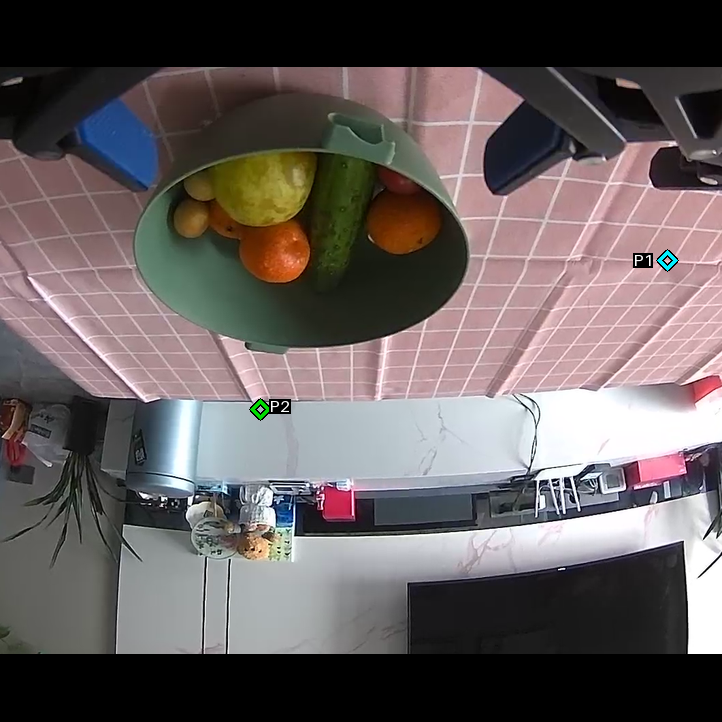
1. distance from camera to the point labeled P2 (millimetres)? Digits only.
1908
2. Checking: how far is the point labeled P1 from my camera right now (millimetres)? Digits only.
419
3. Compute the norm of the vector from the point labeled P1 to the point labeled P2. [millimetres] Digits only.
1657
